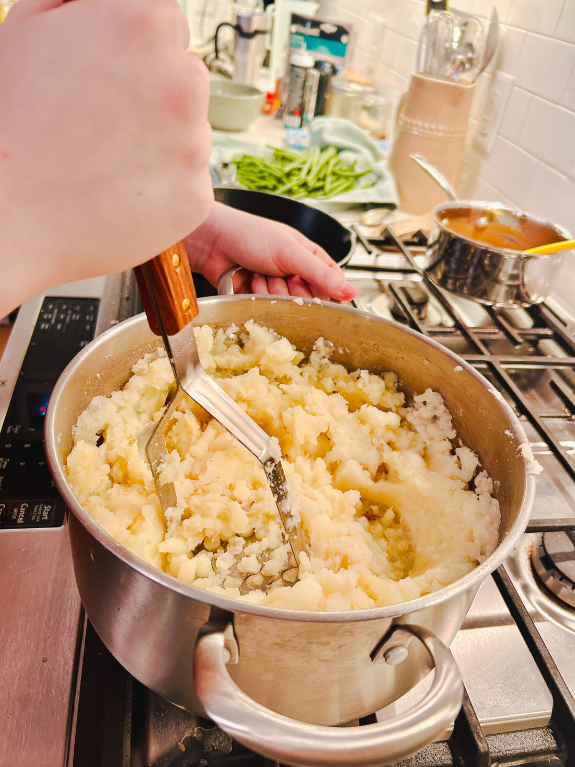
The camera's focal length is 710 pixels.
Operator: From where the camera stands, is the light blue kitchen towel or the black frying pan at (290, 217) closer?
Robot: Going with the black frying pan.
